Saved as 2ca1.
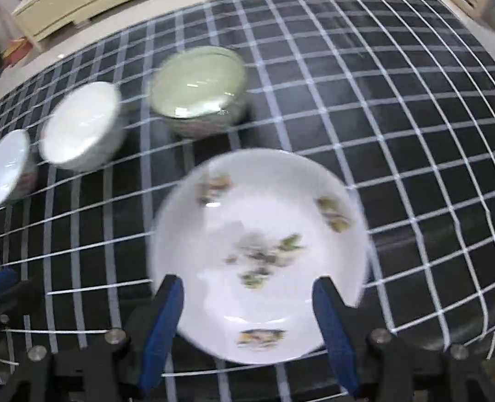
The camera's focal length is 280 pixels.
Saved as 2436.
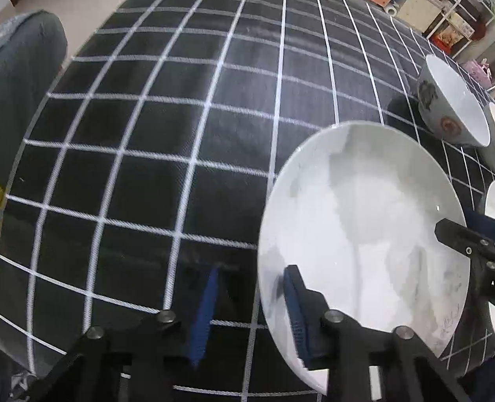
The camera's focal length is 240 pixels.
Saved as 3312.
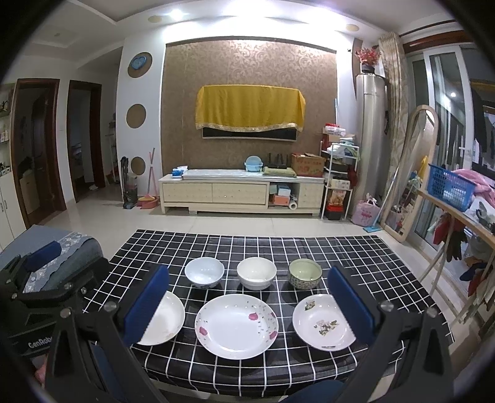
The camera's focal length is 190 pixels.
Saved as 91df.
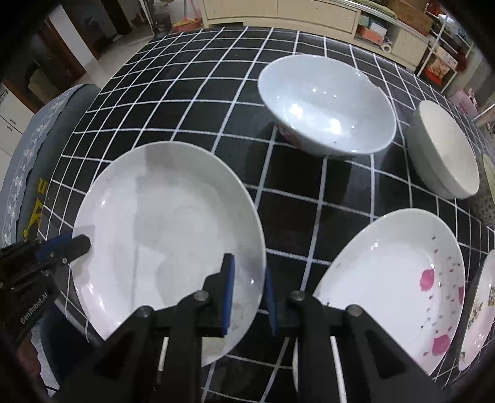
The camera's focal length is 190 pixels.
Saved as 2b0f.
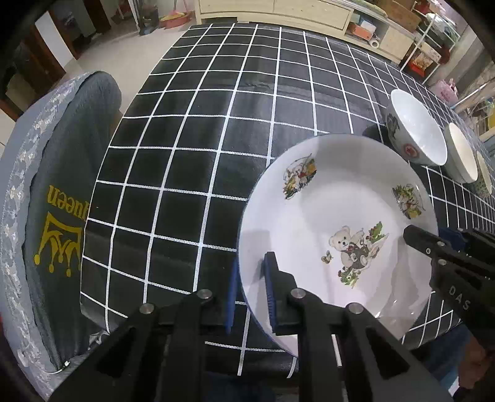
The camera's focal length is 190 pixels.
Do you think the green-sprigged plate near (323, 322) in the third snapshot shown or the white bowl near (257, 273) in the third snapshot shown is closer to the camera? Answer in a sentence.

When the green-sprigged plate near (323, 322) in the third snapshot shown and the white bowl near (257, 273) in the third snapshot shown are compared by distance to the camera, the closer is the green-sprigged plate.

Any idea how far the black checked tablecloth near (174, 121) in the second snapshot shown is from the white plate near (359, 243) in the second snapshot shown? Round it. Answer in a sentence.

The straight-line distance between the black checked tablecloth near (174, 121) in the second snapshot shown and the white plate near (359, 243) in the second snapshot shown is 0.15 m.

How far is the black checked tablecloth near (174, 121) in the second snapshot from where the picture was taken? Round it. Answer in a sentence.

By my estimate, the black checked tablecloth near (174, 121) in the second snapshot is 0.16 m from the camera.

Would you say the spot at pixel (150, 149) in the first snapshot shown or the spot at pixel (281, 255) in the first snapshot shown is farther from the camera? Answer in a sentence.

Between the spot at pixel (150, 149) in the first snapshot shown and the spot at pixel (281, 255) in the first snapshot shown, the object deeper in the scene is the spot at pixel (150, 149) in the first snapshot shown.

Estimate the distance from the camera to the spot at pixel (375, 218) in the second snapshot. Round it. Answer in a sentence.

Measured from the camera, the spot at pixel (375, 218) in the second snapshot is 0.15 m away.

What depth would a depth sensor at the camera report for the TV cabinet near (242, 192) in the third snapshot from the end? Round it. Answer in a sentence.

The camera sees the TV cabinet near (242, 192) in the third snapshot from the end at a depth of 1.92 m.

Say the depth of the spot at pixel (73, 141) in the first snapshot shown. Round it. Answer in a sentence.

The camera's distance to the spot at pixel (73, 141) in the first snapshot shown comes out to 0.30 m.

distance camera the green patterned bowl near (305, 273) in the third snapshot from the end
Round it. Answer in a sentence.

The depth of the green patterned bowl near (305, 273) in the third snapshot from the end is 0.53 m.

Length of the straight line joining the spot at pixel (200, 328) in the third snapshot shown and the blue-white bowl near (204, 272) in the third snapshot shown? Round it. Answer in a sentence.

The direct distance between the spot at pixel (200, 328) in the third snapshot shown and the blue-white bowl near (204, 272) in the third snapshot shown works out to 0.20 m.

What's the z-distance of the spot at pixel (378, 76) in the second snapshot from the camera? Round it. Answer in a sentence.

The camera is separated from the spot at pixel (378, 76) in the second snapshot by 0.22 m.

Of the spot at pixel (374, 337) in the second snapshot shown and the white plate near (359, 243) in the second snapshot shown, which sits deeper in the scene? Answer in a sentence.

Of the spot at pixel (374, 337) in the second snapshot shown and the white plate near (359, 243) in the second snapshot shown, the one with the larger depth is the white plate near (359, 243) in the second snapshot shown.

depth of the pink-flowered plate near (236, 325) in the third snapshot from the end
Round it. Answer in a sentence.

In camera coordinates, the pink-flowered plate near (236, 325) in the third snapshot from the end has a depth of 0.40 m.

